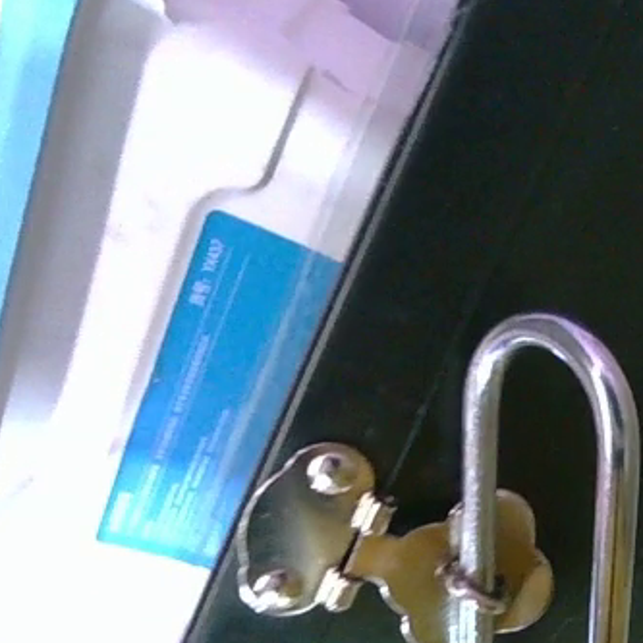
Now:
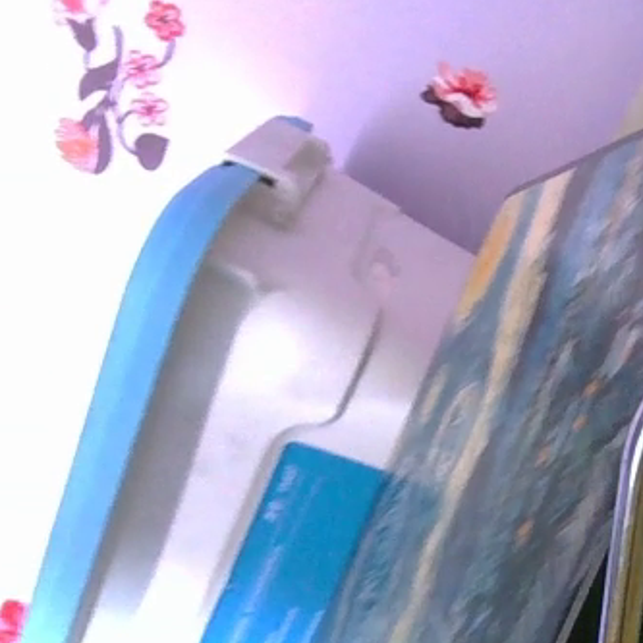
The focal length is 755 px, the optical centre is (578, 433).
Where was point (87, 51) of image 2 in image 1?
out of view
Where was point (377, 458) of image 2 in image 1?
[310, 236]
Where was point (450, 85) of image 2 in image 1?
out of view
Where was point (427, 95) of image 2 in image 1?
out of view
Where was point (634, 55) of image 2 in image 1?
out of view
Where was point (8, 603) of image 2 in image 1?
out of view
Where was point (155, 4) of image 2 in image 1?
out of view
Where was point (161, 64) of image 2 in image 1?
out of view
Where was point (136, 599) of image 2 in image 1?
[53, 387]
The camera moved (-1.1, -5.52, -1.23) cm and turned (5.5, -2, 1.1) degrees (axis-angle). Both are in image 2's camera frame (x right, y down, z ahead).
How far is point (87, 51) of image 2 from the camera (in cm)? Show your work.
Same point in image 1: out of view, so can't triangulate
Depth by eye ≈ 44.2 cm
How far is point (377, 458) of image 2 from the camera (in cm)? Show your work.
Same point in image 1: (310, 236)
Lens distortion: small
With the camera's turn undone = (310, 236) rotated by (-5.5, 2, -1.1) degrees = (341, 318)
Shift in y = 318 - 458 = -140 px
Pixels from centre = 318 - 433 = -115 px
Depth = (focal length · move down - pixels from centre · move ahead) / shift = (755 · (-5.52) - (-115) · (-1.23)) / (-140) = (-4167.6 - 141.45) / (-140) = -4309.05 / (-140) = 30.8 cm
